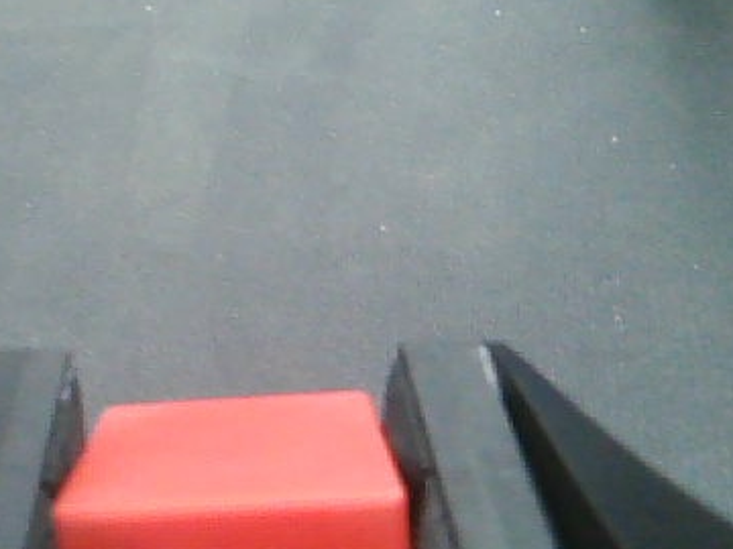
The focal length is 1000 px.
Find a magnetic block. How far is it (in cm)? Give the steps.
Location: (233, 529)
Edge pixels: (58, 526), (408, 526)
Size in the image = 408 - 58 = 350 px
True size ≈ 3.1 cm
Depth = focal length · true size / size in the image = 1000 · 3.1 / 350 = 8.9 cm
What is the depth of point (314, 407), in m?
0.109
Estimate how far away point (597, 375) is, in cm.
41.6
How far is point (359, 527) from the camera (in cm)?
9.1
